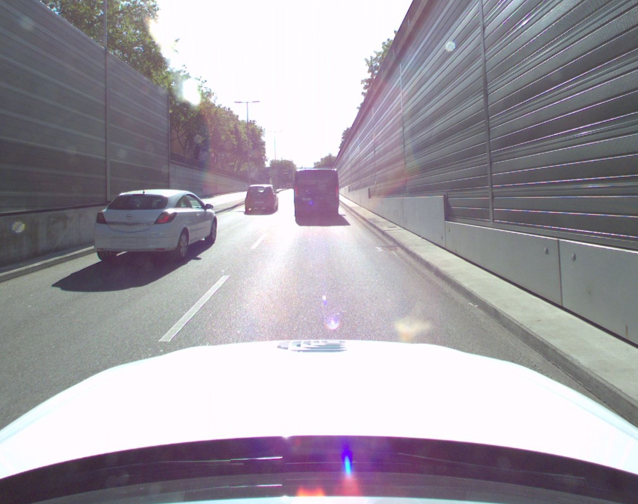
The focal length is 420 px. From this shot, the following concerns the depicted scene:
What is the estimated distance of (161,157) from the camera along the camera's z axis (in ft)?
49.5

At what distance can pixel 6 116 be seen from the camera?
735cm

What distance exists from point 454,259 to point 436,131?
2840 mm

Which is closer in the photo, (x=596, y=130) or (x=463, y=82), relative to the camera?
(x=596, y=130)

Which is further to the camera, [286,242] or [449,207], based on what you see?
[286,242]

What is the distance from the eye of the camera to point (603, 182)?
12.7ft

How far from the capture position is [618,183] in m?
3.67

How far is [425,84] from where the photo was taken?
932cm

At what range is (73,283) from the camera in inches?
264

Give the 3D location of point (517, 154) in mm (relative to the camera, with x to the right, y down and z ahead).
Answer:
(2577, -1268, 5430)

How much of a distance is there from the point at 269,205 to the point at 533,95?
17.7m

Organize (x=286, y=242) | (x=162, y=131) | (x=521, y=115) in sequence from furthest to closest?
(x=162, y=131)
(x=286, y=242)
(x=521, y=115)

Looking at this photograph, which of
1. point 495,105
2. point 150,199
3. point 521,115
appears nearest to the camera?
point 521,115

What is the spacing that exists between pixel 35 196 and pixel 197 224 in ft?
10.7

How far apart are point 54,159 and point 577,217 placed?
31.7 ft

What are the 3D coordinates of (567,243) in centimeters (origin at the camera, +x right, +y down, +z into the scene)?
(258, -11, 451)

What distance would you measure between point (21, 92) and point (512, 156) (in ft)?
29.0

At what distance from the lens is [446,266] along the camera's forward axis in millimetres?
7171

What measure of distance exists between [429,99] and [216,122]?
60234 millimetres

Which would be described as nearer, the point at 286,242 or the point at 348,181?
the point at 286,242

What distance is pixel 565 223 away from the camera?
455 cm

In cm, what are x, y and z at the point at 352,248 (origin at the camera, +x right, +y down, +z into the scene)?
(76, -13, 997)

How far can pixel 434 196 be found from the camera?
9.30 m
